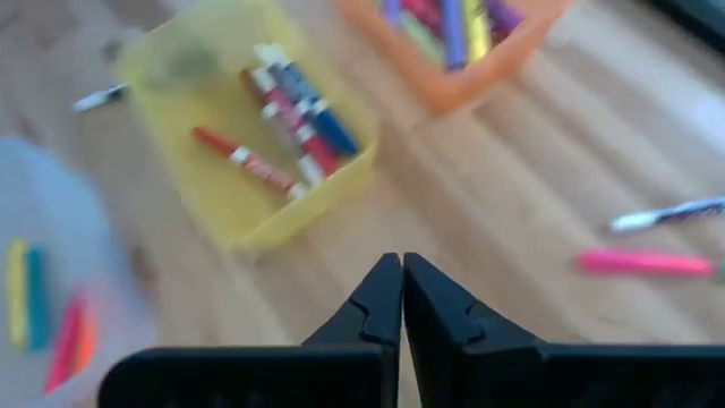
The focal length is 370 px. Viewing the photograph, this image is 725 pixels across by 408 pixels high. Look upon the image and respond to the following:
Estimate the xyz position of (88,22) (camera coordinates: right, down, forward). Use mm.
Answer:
(-285, -188, 371)

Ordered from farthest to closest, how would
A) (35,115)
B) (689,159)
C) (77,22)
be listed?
(77,22) → (35,115) → (689,159)

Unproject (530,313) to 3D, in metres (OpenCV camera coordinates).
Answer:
(0.116, 0.077, 0.259)

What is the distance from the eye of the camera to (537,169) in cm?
28.7

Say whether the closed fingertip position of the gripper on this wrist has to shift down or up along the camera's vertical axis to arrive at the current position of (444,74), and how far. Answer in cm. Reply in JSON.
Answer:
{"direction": "up", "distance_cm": 10.8}

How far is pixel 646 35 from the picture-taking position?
0.309 meters

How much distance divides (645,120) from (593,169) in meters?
0.061

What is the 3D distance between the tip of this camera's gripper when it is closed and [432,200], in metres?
0.185

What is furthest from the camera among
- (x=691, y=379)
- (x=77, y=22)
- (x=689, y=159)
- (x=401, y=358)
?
(x=77, y=22)

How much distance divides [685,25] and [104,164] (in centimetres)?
51.4

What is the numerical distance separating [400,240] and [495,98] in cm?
14.5

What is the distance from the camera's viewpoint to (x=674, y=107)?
0.290m

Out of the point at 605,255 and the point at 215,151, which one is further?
the point at 215,151

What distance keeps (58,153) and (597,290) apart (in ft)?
1.523

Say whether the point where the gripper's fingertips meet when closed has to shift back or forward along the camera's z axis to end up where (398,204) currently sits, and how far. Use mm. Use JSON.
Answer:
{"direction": "forward", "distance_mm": 180}

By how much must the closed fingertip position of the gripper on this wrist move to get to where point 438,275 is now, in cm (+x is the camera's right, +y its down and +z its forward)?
(0.6, -0.2, -2.2)

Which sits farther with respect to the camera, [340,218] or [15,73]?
[15,73]

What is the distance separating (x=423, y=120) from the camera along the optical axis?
1.008ft

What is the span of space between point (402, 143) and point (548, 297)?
160 mm

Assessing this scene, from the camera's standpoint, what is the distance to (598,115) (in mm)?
294

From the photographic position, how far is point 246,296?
280mm

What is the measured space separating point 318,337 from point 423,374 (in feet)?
0.105

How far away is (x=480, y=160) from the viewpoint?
0.962 feet

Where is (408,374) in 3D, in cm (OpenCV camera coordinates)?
(2.8, 11.7, 25.4)

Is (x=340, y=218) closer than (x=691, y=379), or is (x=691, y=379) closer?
(x=691, y=379)

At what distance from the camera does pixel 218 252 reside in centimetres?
29.2

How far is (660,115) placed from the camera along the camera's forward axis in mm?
289
